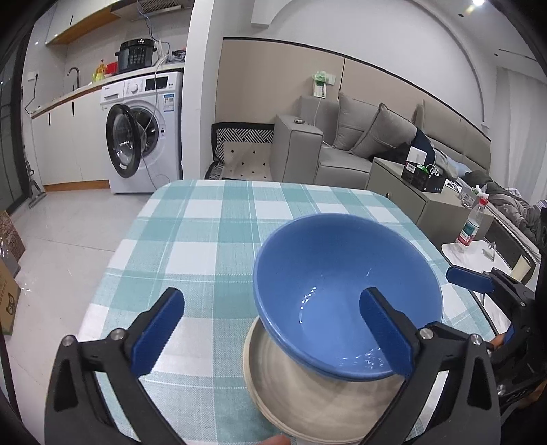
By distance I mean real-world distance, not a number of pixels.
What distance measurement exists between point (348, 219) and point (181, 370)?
247 millimetres

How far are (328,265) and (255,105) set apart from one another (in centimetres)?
171.9

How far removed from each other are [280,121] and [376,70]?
1.16 meters

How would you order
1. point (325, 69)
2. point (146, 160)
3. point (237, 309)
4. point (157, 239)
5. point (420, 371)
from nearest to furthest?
point (420, 371)
point (237, 309)
point (157, 239)
point (146, 160)
point (325, 69)

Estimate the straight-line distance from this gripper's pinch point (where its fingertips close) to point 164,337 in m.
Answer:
0.07

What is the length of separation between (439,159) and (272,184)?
56.07 inches

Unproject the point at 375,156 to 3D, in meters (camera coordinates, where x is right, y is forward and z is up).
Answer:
(0.754, 1.340, 0.516)

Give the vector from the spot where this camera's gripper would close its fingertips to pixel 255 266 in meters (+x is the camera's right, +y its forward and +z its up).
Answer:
(-0.013, 0.028, 0.005)

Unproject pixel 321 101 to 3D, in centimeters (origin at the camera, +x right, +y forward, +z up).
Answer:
(39.4, 143.2, 100.7)

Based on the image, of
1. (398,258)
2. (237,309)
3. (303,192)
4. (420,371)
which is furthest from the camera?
(303,192)

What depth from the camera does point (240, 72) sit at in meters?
1.37

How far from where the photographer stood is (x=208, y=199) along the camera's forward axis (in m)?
0.47

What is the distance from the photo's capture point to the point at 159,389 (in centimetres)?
14.4

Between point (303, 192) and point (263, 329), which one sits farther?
point (303, 192)

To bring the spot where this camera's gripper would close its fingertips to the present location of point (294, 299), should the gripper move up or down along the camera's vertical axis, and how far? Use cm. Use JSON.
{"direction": "down", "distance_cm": 3.5}

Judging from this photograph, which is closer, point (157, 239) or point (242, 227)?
point (157, 239)

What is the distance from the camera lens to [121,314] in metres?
0.20

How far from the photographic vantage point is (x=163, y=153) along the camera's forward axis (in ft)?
3.87

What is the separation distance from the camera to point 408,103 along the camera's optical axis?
1.52 metres

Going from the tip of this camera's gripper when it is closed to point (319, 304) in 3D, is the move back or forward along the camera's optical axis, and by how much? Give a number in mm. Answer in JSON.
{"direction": "forward", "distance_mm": 73}

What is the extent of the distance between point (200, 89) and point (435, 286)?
136.2 centimetres

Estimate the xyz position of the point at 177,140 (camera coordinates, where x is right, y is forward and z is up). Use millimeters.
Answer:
(-606, 1170, 557)

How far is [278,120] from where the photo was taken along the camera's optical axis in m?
1.40

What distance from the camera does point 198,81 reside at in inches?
38.29

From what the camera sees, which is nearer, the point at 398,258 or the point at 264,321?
the point at 264,321

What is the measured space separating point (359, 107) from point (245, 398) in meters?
1.75

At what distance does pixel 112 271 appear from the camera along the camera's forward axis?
0.835 ft
